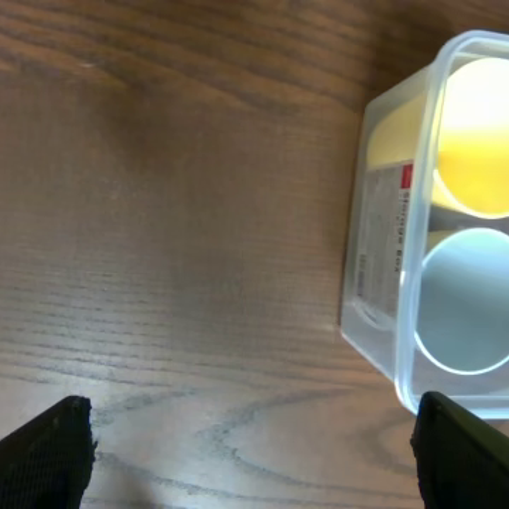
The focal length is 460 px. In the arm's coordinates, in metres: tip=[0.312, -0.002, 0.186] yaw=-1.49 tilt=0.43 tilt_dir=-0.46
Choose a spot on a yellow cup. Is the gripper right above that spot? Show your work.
Yellow cup: pixel (499, 118)
Going straight down, the gripper lands at: (172, 288)
Offset right in the picture: about 0.167 m
Offset up in the picture: about 0.099 m
Picture right, in the arm's axes = (cos(yaw), sin(yaw)) = (cos(-1.49), sin(-1.49)) = (0.081, -0.997)
Picture up, in the arm's axes = (-sin(yaw), cos(yaw)) = (0.997, 0.081)
Move = offset right * picture right + offset up * picture up = 0.167 * (0.081, -0.997) + 0.099 * (0.997, 0.081) = (0.112, -0.158) m
Goal = tip + move = (0.312, -0.002) + (0.112, -0.158) = (0.424, -0.160) m
Distance to move = sqrt(0.112^2 + (-0.158)^2) = 0.194 m
Lined up (within 0.02 m)? 0.194 >= 0.02, so no
